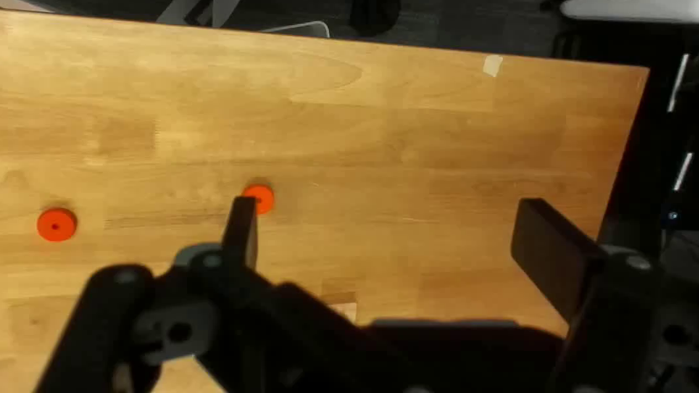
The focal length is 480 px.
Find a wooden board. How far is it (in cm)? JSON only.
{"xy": [118, 120], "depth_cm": 49.6}
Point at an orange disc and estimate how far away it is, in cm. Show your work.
Position in the image: (56, 220)
Edge pixels: (56, 208), (56, 241)
Size in the image = 241 - 208 = 33 px
Real size: about 3.6 cm
Depth = focal length * real size / size in the image = 480 * 3.6 / 33 = 52.4 cm
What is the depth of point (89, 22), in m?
0.461
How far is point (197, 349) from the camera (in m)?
0.115
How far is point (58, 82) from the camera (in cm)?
47.0
